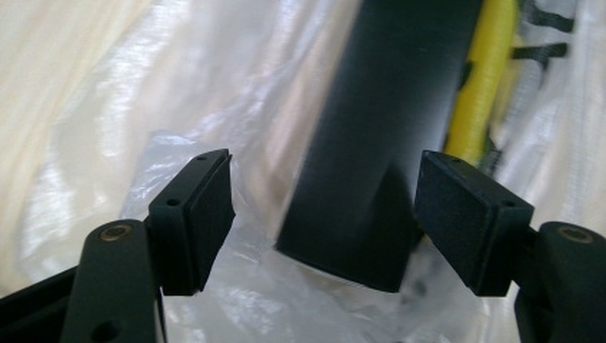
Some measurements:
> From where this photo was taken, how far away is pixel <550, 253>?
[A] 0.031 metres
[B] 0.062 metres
B
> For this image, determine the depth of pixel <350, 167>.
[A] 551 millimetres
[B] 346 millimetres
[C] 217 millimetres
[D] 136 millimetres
D
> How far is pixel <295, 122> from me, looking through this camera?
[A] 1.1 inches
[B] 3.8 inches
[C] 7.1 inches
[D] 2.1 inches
C
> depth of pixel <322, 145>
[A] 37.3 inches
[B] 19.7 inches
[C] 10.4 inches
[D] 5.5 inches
D
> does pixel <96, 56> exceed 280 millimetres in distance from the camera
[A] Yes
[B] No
B
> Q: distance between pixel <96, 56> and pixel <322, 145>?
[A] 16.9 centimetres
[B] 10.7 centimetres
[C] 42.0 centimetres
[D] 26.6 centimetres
A
